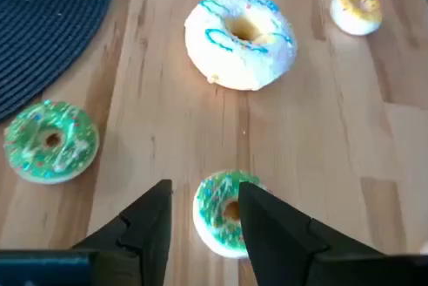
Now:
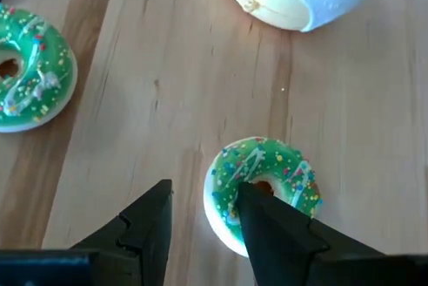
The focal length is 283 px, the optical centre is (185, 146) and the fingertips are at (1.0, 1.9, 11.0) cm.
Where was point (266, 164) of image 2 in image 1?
[233, 188]
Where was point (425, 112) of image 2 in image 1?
[355, 137]
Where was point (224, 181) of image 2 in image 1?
[205, 203]
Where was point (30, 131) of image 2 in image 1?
[71, 181]
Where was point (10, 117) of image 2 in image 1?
[58, 173]
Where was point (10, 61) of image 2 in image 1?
[53, 135]
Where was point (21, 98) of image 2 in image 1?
[65, 159]
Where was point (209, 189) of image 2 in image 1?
[197, 209]
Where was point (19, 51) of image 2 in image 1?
[60, 128]
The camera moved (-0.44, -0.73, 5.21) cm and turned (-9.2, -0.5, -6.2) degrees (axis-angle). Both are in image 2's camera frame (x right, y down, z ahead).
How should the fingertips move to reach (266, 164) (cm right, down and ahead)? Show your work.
In image 1: (233, 188)
Lens distortion: small
Without the rotation = (233, 188) rotated by (9.2, 0.5, 6.2) degrees = (233, 147)
Disparity in x = 233 - 266 = -33 px
Pixels from centre = 233 - 185 = 48 px
Depth = (focal length × move right - pixels from centre × move ahead) / disparity = (283 × (-0.44) - 48 × 5.21) / (-33) = (-124.52 - 250.08) / (-33) = -374.6 / (-33) = 11.4 cm
Right of the camera = (x - centre x) × depth / focal length = (266 - 185) × 11.4 / 283 = 3.3 cm
Down from the camera = (y - centre y) × depth / focal length = (164 - 146) × 11.4 / 283 = 0.7 cm
From the fingertips = (right, down, depth) - fingertips = (3.3, 0.7, 11.4) - (1.0, 1.9, 11.0) = (2.3, -1.2, 0.4) cm
Between the fingers? maybe
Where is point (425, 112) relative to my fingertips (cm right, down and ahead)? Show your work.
In image 1: (355, 137)
Lens distortion: small
Without the rotation = (355, 137) rotated by (9.2, 0.5, 6.2) degrees = (363, 110)
Disparity in x = 363 - 425 = -62 px
Pixels from centre = 363 - 185 = 178 px
Depth = (focal length × move right - pixels from centre × move ahead) / disparity = (283 × (-0.44) - 178 × 5.21) / (-62) = (-124.52 - 927.38) / (-62) = -1051.9 / (-62) = 17.0 cm
Right of the camera ≈ 14.7 cm
Down from the camera ≈ -2.0 cm
From the fingertips = (right, down, depth) - fingertips = (14.7, -2.0, 17.0) - (1.0, 1.9, 11.0) = (13.7, -3.9, 6.0) cm
Between the fingers? no
